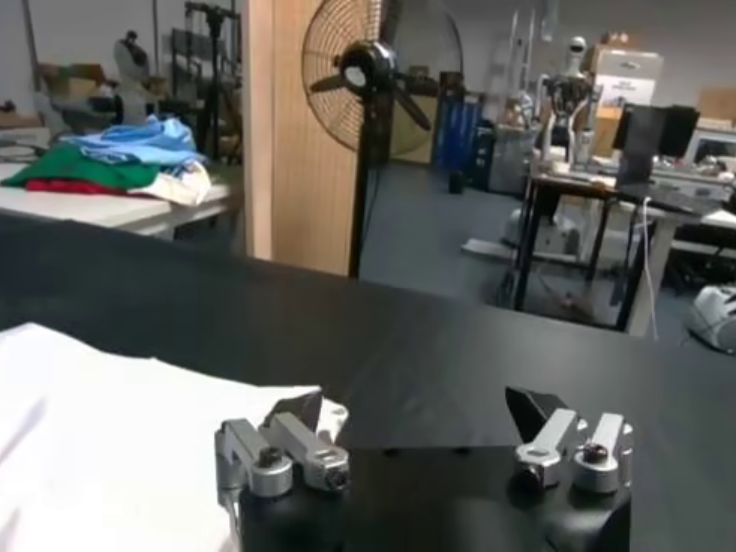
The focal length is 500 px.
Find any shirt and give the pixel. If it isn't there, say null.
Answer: column 60, row 434
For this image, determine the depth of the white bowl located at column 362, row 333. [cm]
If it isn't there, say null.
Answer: null
